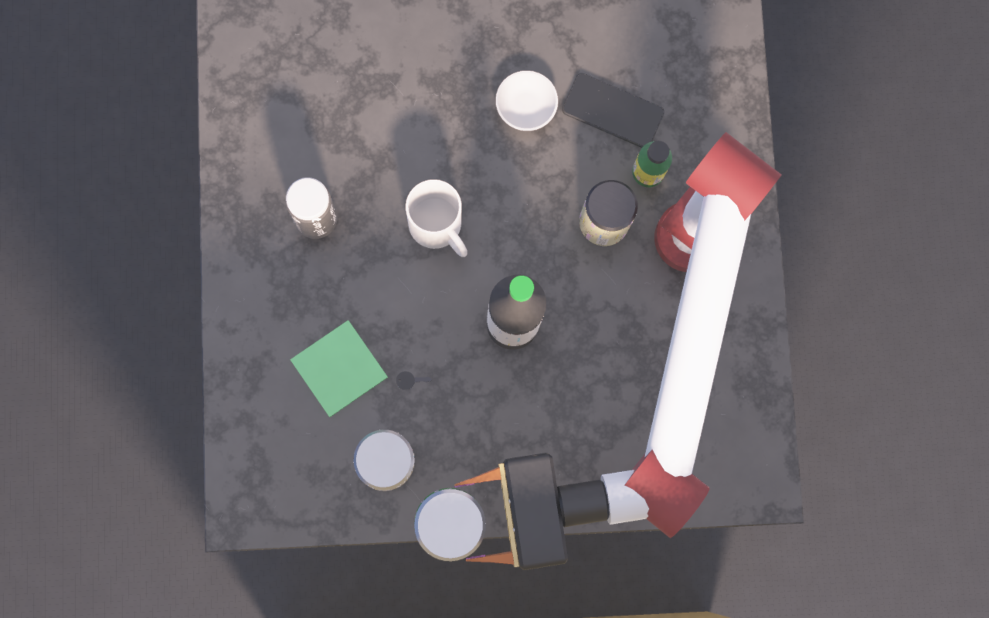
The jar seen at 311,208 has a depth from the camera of 1.99 m.
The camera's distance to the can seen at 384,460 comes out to 2.03 m.
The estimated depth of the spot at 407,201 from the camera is 2.02 m.
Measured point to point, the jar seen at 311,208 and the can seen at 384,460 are 0.37 m apart.
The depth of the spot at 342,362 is 2.08 m.
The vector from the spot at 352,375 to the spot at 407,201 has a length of 0.27 m.
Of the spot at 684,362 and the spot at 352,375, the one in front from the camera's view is the spot at 684,362.
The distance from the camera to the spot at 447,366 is 2.09 m.
